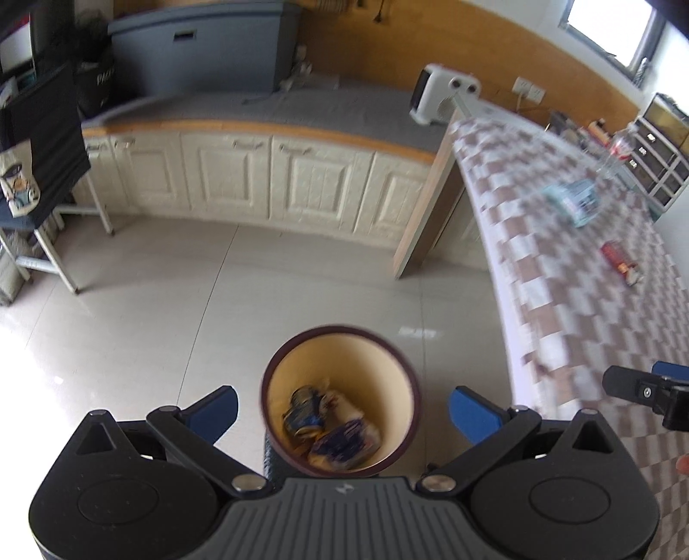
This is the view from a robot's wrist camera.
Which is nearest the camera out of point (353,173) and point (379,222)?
Point (353,173)
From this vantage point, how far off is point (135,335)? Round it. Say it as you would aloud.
Thirty-seven inches
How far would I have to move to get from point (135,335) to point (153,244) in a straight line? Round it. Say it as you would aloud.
Seventeen inches
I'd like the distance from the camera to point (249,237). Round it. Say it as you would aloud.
Forty-nine inches
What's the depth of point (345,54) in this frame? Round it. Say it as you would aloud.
Forty-two inches
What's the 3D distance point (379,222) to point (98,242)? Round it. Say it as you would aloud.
Forty-nine inches
